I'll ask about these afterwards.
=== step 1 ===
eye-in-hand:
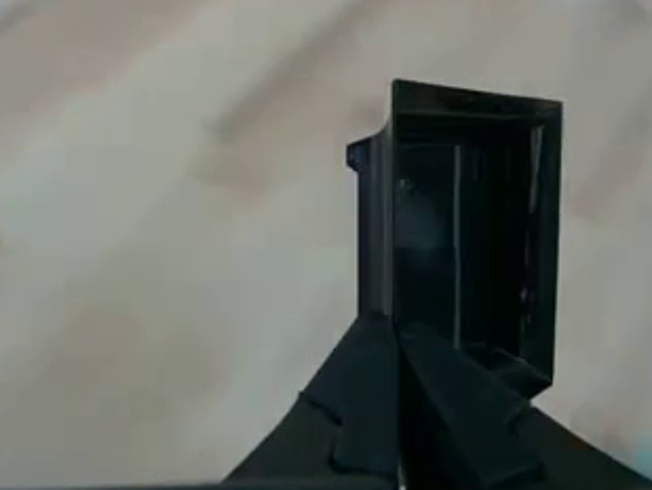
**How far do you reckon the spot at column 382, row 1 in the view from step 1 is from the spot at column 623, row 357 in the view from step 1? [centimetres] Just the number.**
22.2

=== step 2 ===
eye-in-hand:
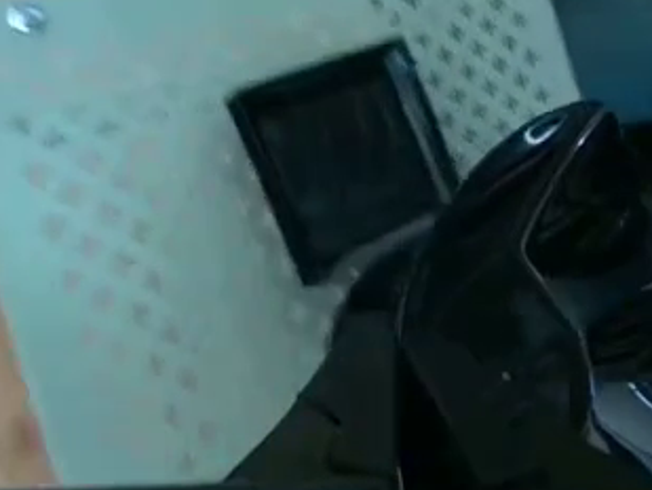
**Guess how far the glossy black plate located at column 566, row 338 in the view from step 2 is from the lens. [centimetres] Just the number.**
12.6

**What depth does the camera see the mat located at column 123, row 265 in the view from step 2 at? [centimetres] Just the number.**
20.2

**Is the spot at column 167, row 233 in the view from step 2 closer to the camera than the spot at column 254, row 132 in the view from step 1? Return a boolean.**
true

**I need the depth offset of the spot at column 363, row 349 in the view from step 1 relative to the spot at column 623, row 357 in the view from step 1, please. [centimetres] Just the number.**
-25.7

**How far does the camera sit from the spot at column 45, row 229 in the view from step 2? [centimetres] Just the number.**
19.5

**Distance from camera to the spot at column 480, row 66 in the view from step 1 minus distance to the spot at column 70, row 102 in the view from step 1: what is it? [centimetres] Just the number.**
7.4

